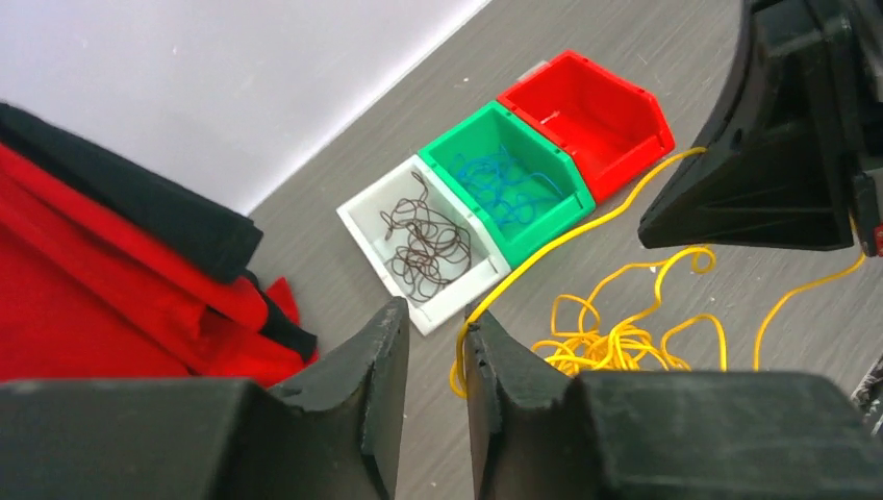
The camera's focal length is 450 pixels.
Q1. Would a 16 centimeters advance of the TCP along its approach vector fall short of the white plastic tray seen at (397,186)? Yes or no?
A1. Yes.

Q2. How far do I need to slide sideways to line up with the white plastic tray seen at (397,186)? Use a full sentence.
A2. Laterally, the white plastic tray seen at (397,186) lies away from the gripper tips by 51 millimeters left.

